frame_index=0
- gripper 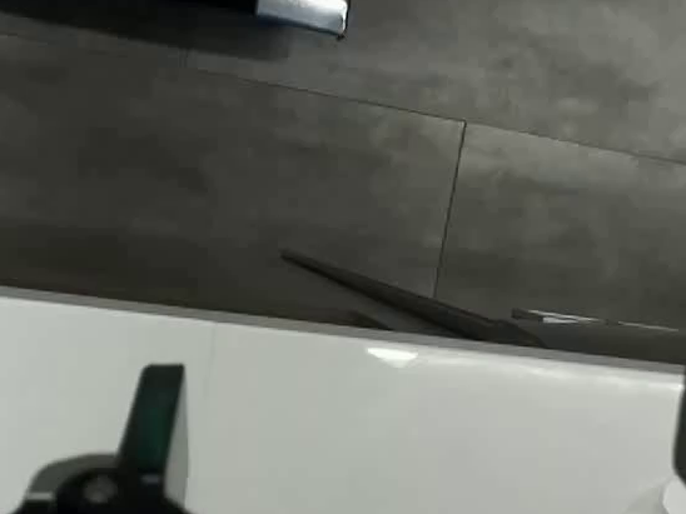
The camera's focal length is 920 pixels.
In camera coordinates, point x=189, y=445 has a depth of 51.1 cm.
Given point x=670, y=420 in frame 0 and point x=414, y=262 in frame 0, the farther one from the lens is point x=414, y=262 in frame 0.
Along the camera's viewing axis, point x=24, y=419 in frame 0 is 48.0 cm out.
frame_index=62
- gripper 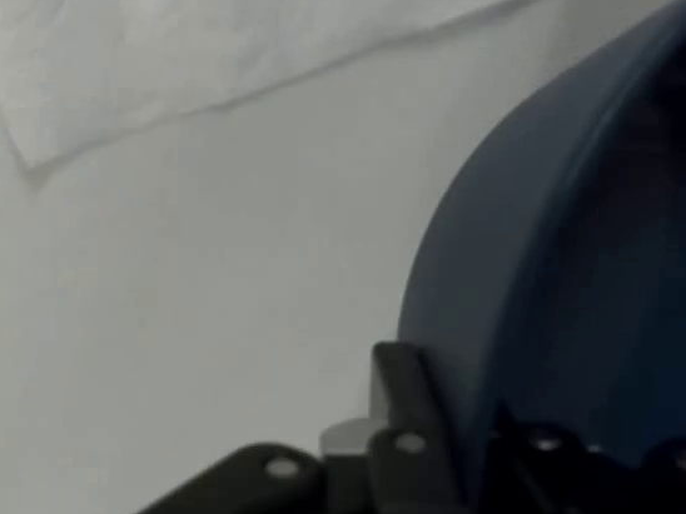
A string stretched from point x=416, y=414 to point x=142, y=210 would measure 11.8 cm.
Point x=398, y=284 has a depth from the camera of 26.7 cm.
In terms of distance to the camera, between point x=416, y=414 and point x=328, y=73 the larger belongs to point x=328, y=73.
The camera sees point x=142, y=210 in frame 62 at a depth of 23.1 cm.
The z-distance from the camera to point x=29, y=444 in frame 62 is 24.3 cm.
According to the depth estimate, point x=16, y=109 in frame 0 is 127.3 cm from the camera.
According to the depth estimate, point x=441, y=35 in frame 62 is 24.4 cm from the camera.
